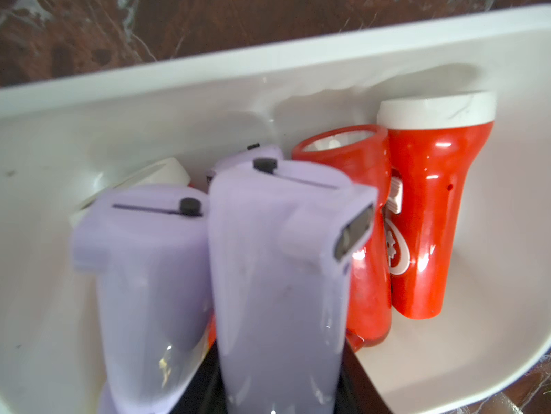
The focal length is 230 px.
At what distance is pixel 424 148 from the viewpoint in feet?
0.327

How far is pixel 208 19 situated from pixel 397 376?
8.02 inches

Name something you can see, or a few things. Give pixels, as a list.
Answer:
- held lilac flashlight [274, 272]

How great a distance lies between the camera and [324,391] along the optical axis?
0.064m

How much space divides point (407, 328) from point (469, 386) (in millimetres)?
37

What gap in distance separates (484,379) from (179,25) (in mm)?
231

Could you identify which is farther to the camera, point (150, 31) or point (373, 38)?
point (150, 31)

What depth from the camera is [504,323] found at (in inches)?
5.04

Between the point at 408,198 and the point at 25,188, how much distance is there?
163 millimetres

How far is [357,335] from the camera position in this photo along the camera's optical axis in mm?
136

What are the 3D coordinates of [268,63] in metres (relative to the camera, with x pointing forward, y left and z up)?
(0.061, 0.002, 0.036)

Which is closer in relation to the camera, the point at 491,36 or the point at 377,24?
the point at 491,36

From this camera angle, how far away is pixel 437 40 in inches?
2.58

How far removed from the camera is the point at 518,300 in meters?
0.124

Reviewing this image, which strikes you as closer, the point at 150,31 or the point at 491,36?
the point at 491,36

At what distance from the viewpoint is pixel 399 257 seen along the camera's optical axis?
12.9 cm

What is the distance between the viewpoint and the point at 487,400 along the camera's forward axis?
236mm

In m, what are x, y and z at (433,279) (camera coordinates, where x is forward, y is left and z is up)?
(0.128, -0.089, -0.038)
